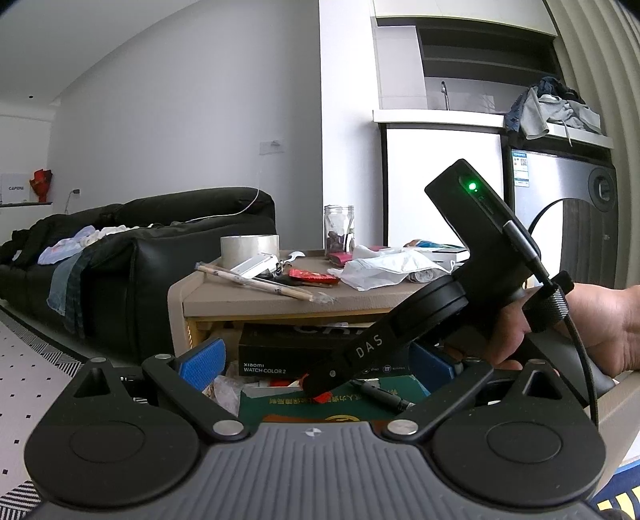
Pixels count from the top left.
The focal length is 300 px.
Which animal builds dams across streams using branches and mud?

The beaver

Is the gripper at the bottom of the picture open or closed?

Open

camera to the black sofa at (131,256) distance pls

From where the picture was taken, the black sofa at (131,256) is about 74.3 cm away.

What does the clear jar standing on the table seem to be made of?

Glass or clear plastic

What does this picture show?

A living room seen from above a gripper, with a cluttered small table, a dark sofa with clothes on it, a washing machine at the back and a person's hand holding a black device on the right.

